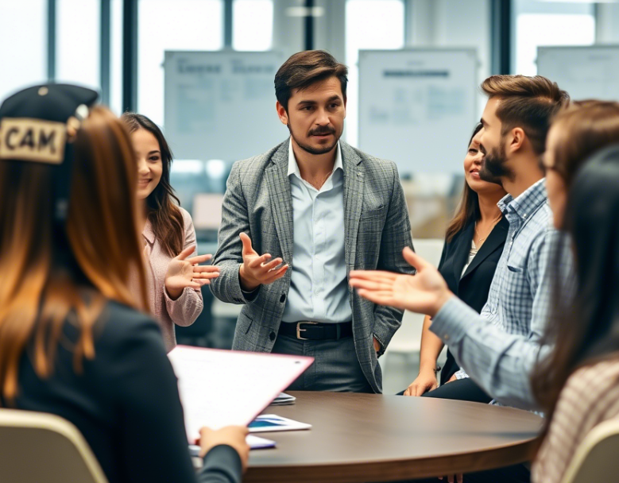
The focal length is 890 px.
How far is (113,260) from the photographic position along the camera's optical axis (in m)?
1.08

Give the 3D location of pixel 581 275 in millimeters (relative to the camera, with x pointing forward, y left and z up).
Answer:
(1134, -350, -43)

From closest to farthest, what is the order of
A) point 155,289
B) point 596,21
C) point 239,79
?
point 155,289 → point 239,79 → point 596,21

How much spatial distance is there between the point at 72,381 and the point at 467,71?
493cm

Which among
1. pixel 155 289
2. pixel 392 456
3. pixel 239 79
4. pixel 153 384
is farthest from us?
pixel 239 79

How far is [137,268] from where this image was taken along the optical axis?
111cm

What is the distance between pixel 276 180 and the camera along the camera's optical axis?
9.12 ft

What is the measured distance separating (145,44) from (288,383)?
15.6ft

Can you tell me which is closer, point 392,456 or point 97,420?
point 97,420

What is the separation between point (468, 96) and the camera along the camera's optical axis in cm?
561

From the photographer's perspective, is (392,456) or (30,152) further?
(392,456)

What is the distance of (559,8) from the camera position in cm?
792

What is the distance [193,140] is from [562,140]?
4.43 metres

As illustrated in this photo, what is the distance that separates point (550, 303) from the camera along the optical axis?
1240mm

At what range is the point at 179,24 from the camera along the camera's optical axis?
20.4 feet

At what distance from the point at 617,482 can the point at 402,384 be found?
13.4 ft

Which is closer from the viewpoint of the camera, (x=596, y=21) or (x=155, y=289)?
(x=155, y=289)

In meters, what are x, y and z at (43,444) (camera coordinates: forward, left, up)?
(1.03, 0.31, -0.24)

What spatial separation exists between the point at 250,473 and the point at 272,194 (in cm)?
149

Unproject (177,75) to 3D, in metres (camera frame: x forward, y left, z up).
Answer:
(5.61, 0.83, 1.05)

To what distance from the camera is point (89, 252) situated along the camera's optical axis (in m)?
1.06

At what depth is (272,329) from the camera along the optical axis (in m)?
2.64

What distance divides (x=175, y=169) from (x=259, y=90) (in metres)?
0.73
